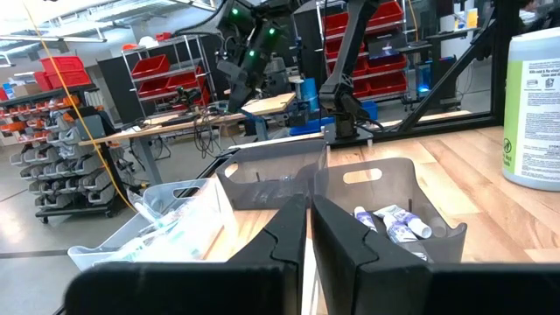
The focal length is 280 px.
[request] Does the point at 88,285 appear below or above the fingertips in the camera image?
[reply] below
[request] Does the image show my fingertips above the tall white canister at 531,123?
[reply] no
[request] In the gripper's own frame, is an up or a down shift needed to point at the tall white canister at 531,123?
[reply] down
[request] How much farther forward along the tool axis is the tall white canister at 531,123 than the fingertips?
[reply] ~28.3 cm
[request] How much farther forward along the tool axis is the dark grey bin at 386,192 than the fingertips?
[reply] ~29.4 cm
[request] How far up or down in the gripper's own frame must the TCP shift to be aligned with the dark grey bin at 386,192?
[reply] down: 13.8 cm
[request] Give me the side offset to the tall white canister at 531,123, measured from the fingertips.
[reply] right: 33.1 cm
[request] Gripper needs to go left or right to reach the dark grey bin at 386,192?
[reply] right
